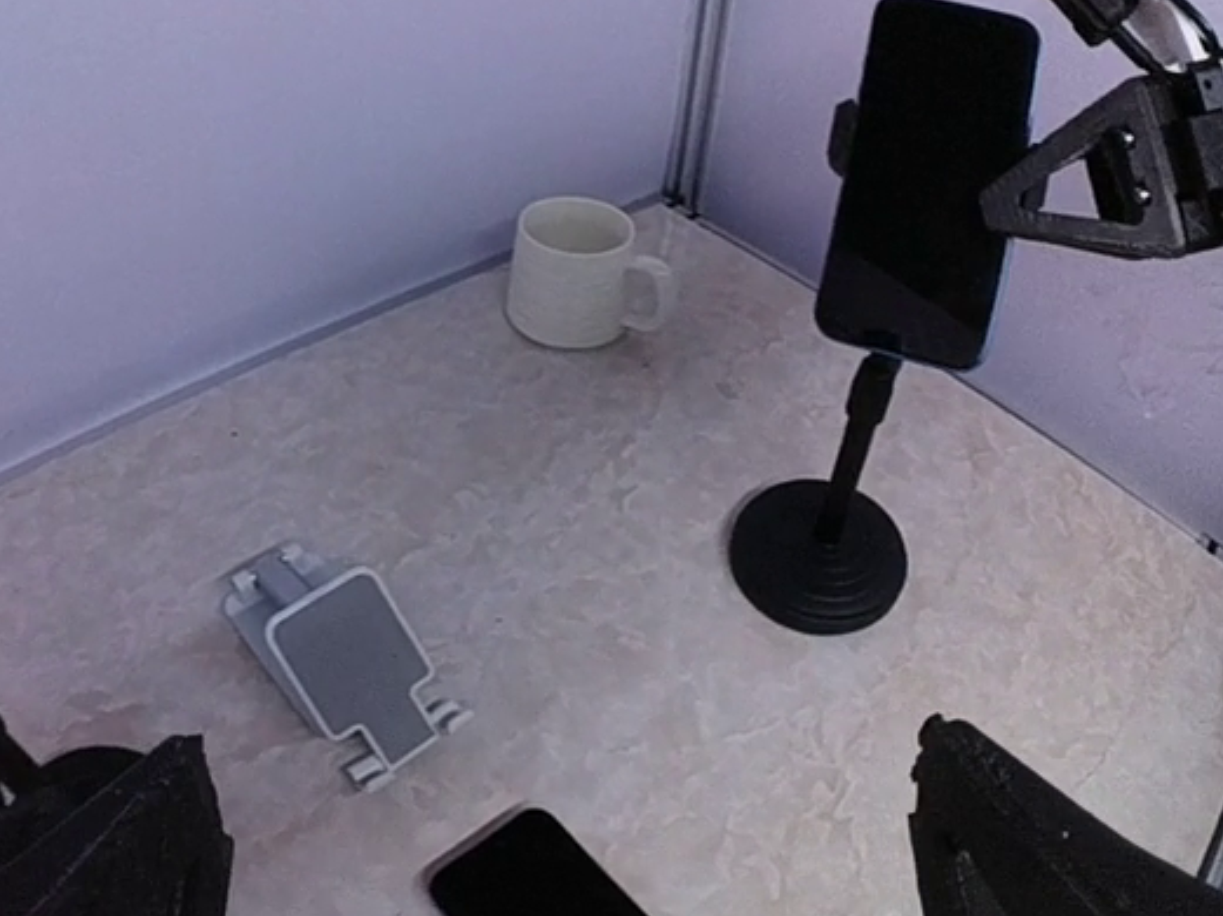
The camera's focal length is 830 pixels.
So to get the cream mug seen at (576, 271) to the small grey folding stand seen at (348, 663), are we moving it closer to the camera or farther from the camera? closer
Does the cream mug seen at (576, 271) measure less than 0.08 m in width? No
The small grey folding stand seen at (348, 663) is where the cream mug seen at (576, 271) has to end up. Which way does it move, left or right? left
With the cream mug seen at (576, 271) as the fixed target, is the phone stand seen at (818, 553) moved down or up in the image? up
